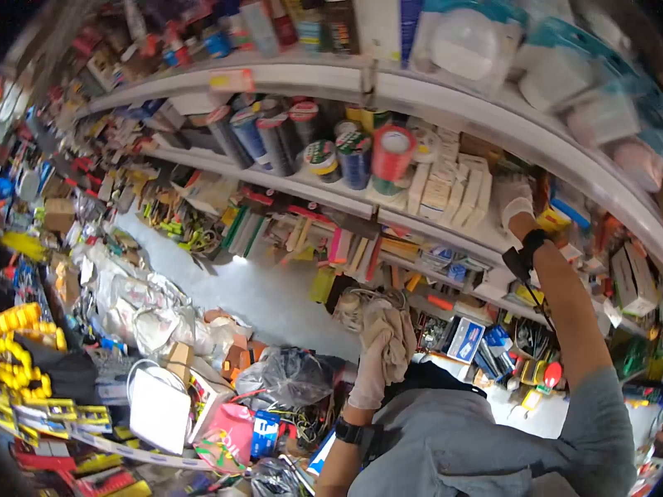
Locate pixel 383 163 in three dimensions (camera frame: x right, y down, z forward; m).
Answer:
(0.093, -0.154, 0.437)

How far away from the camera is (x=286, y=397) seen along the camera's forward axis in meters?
0.875

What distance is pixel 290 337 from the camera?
1.483 m

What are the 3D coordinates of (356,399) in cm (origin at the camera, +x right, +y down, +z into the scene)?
(4.0, 24.7, 36.4)

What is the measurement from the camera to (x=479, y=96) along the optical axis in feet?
0.651

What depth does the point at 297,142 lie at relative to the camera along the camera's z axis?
53.3 cm

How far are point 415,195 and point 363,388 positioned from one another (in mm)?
360

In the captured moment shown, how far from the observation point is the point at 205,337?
1287 millimetres

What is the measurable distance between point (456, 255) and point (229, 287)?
4.398 ft

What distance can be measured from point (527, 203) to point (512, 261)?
4.81 inches

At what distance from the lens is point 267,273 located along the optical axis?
1.412 m

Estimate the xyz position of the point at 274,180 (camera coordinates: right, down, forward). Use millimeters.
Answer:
(-150, -178, 642)

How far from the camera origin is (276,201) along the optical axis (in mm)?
838

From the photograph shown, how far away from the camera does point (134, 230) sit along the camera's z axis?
185.6 centimetres

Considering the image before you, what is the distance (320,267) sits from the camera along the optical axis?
49.41 inches

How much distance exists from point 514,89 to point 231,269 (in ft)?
5.227
